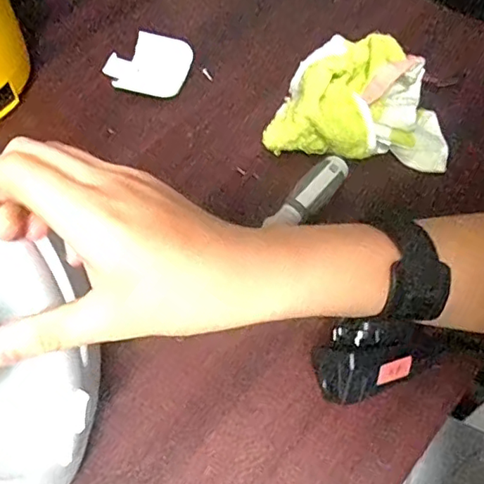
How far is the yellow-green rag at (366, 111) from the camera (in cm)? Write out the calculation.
Edge pixels: (261, 139), (445, 139)
Physical span ≈ 15.7 cm
Apparent span = 445 − 261 = 184 px
Focal length ≈ 560 px
Depth = focal length × physical span ÷ apparent span = 560 × 15.7 ÷ 184 = 47.8 cm
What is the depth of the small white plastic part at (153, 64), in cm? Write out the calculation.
Edge pixels: (109, 56), (188, 74)
Physical span ≈ 7.9 cm
Apparent span = √((188 − 109)² + (74 − 56)²) = 81 px
Depth = focal length × physical span ÷ apparent span = 560 × 7.9 ÷ 81 = 54.6 cm
